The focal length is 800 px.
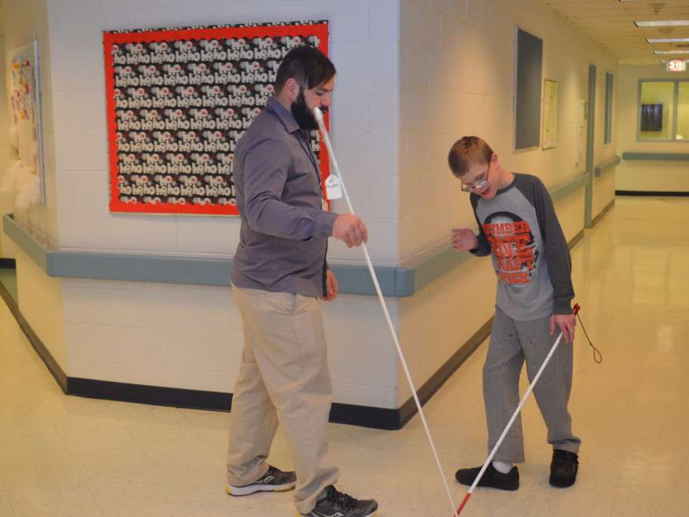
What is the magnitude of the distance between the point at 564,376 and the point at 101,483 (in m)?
1.92

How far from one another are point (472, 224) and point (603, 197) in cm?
845

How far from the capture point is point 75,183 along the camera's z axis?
4155 mm

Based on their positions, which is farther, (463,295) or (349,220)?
(463,295)

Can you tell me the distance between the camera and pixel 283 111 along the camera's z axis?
2783 millimetres

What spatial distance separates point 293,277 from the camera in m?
2.80

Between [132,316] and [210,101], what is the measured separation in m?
1.19

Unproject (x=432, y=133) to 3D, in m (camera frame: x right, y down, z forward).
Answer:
(0.46, -0.66, 4.21)

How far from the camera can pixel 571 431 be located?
10.7 ft

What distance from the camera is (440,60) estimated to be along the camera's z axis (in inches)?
169

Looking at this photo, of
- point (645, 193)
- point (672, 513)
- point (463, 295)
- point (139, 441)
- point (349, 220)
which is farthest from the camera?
point (645, 193)

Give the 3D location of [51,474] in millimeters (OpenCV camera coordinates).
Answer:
(-1223, 902, 3351)

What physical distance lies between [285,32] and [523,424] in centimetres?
219

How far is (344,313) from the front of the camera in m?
3.87

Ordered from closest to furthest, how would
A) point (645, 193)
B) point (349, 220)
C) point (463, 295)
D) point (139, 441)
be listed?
point (349, 220) → point (139, 441) → point (463, 295) → point (645, 193)

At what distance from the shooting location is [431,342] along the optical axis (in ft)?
14.2

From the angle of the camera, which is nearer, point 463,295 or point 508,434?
point 508,434

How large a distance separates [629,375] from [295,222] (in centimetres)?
289

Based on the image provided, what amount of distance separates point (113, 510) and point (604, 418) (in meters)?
2.36

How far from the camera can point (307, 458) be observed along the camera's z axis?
2.82m

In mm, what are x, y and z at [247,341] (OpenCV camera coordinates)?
(-368, 316, 3034)

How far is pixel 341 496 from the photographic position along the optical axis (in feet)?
9.57
